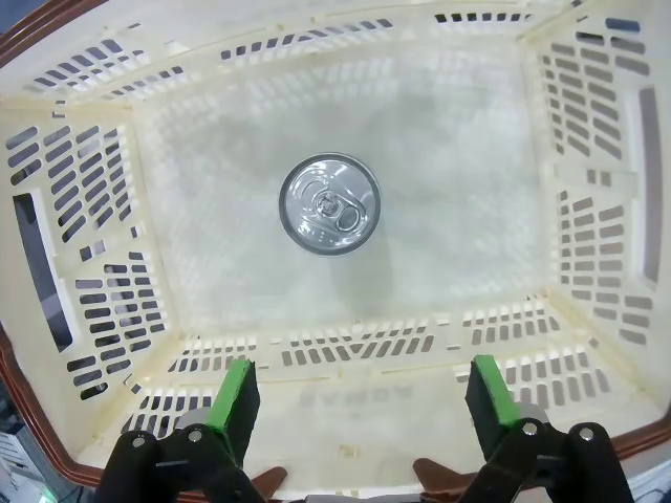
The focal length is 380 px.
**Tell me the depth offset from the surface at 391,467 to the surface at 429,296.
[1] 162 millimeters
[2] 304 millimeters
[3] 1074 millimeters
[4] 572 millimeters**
[1]

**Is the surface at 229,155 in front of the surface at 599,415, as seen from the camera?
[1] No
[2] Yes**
[1]

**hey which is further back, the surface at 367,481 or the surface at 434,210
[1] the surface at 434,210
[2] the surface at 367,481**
[1]

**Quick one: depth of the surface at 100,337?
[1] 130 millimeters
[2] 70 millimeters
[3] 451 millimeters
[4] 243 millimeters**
[4]

